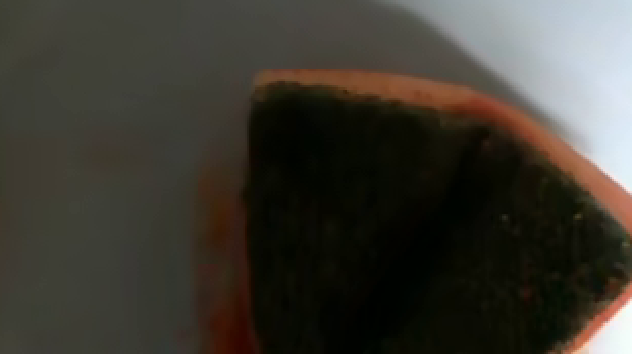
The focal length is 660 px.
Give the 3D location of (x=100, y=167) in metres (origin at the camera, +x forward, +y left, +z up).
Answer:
(0.094, 0.030, 0.001)

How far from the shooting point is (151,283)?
96mm

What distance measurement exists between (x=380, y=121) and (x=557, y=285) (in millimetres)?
34

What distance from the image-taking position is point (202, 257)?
9.6cm

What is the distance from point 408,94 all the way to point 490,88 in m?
0.016

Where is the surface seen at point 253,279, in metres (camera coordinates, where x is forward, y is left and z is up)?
(0.086, 0.008, -0.013)

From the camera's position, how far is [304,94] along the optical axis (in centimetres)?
9.0

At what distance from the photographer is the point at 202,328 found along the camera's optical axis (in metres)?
0.096

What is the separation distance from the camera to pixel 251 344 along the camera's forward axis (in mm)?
95

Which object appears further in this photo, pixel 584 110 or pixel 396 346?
pixel 584 110

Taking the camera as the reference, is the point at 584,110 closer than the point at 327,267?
No

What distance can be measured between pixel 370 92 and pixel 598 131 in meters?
0.041

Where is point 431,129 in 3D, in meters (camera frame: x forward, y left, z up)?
(0.090, -0.016, 0.007)

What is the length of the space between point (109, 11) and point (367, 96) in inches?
1.50

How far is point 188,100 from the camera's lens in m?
0.096

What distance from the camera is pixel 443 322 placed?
0.087 metres

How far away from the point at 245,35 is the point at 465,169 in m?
0.037

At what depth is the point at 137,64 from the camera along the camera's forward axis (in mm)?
95

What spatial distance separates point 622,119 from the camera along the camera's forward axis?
108mm
